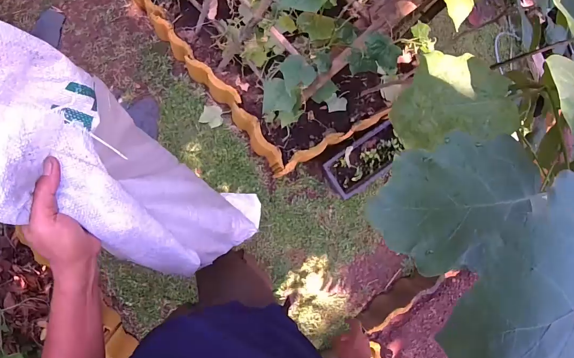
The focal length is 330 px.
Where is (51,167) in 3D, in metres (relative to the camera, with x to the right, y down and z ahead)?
(-0.206, -0.014, 0.237)

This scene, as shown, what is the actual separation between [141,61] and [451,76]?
1.417 meters

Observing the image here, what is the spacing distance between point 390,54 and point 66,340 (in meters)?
0.658

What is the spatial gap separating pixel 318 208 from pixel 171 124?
2.575 ft

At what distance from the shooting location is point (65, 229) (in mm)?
237

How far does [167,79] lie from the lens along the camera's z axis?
4.674 feet

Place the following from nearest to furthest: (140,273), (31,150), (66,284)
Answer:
(31,150) < (66,284) < (140,273)

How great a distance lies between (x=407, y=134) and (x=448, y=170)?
217mm

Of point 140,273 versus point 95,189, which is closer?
point 95,189

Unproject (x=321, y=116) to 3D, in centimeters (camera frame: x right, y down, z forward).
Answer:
(15.7, -27.3, 141.4)

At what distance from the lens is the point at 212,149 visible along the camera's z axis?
1451 mm

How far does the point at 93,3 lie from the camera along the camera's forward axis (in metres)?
1.392

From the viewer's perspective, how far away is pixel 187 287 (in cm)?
135.7

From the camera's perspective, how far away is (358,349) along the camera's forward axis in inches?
23.72

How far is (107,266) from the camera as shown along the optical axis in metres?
1.290

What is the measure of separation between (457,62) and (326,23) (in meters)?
0.451

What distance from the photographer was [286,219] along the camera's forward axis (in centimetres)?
150.3

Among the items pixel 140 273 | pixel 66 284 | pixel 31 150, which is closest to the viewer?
pixel 31 150

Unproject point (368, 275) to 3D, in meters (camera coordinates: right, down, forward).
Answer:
(0.420, 0.467, 1.558)

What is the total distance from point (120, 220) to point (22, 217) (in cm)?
10.9

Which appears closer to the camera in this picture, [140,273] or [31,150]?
[31,150]

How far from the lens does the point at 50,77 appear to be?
0.238 meters

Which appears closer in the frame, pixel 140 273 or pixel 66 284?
pixel 66 284
